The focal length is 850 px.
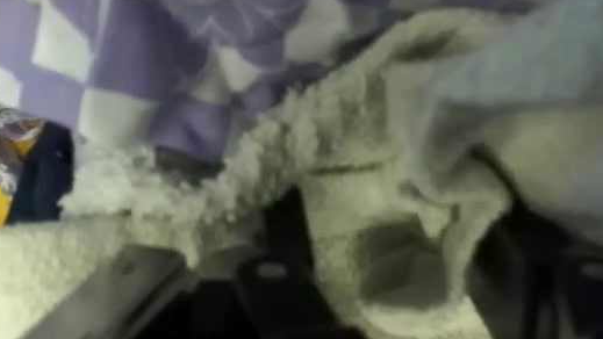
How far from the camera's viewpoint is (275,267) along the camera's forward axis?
0.123 metres

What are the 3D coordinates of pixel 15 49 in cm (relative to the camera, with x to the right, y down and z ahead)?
(-4.5, -1.9, 13.1)

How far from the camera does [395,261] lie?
5.83 inches

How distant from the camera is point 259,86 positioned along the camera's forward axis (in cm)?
13.5

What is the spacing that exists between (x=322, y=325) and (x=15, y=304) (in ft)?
0.219

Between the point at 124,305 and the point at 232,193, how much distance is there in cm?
3.3

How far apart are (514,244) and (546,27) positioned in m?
0.032

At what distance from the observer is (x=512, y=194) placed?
0.141 metres

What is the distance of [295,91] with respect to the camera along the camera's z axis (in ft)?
0.454

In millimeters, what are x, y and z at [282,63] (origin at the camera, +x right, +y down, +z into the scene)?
(-3, -17, 133)

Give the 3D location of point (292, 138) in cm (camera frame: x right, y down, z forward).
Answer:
(-0.2, -0.5, 14.1)

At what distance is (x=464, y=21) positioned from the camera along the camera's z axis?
0.130 meters

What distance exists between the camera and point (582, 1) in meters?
0.121

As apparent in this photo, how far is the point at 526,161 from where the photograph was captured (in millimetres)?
136

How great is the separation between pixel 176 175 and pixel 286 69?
27 millimetres

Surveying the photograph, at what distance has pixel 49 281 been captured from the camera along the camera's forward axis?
145mm

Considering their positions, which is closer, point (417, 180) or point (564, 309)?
point (564, 309)

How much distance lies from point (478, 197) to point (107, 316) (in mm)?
62

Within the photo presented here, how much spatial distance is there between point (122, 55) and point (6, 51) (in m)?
0.021
